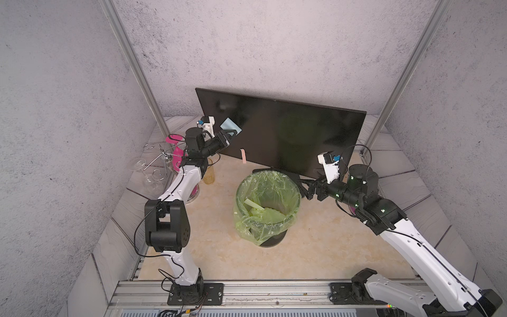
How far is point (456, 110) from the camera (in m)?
0.682
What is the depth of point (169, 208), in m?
0.516
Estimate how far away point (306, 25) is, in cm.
77.2
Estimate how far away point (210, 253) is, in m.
0.853
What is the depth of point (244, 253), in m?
0.850
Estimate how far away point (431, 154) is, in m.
0.790
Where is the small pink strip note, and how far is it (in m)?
(244, 157), 0.931 m
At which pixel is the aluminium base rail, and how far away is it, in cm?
(219, 294), 74.2 cm
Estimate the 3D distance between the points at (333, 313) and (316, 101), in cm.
90.2
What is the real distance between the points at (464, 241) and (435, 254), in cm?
39.6
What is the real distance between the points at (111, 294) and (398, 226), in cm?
97.5
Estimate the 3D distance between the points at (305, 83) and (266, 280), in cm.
87.3
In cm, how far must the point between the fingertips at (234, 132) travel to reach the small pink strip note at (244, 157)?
13.5
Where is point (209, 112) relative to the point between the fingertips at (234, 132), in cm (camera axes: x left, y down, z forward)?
10.6, -8.6, -0.5
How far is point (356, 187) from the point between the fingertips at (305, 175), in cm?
20.0
